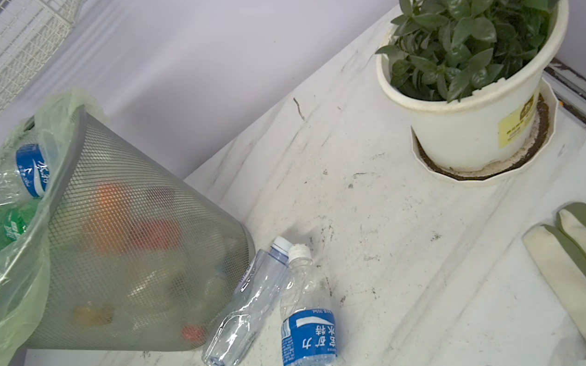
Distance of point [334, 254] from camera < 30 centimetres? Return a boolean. False
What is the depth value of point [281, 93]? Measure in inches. Around 26.6 inches
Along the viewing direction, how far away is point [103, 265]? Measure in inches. Around 12.6 inches
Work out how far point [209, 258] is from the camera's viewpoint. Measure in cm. Around 43.3 centimetres
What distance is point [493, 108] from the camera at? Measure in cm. Around 26.8 centimetres
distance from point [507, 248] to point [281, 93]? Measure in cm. Around 50.3 centimetres
